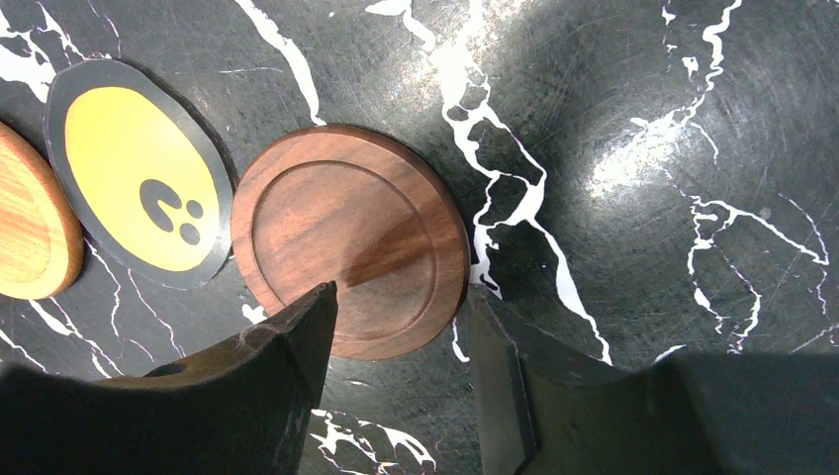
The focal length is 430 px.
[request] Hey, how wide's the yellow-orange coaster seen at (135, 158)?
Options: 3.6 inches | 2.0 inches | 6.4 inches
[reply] 3.6 inches
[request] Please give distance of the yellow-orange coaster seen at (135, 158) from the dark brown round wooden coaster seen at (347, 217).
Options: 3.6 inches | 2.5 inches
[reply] 3.6 inches
